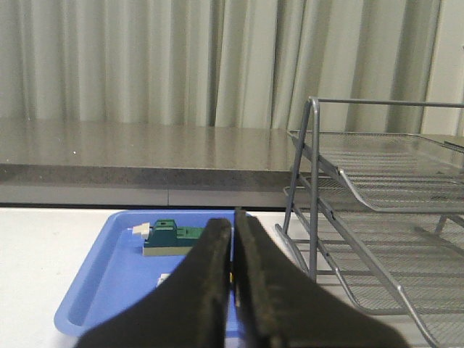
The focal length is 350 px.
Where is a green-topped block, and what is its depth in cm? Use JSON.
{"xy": [168, 239], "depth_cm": 56.9}
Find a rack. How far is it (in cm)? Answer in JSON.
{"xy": [390, 196], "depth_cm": 43.4}
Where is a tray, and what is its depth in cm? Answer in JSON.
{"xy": [114, 275], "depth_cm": 51.4}
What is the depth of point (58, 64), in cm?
128.1
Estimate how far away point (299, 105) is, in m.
1.330
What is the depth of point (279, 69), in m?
1.305
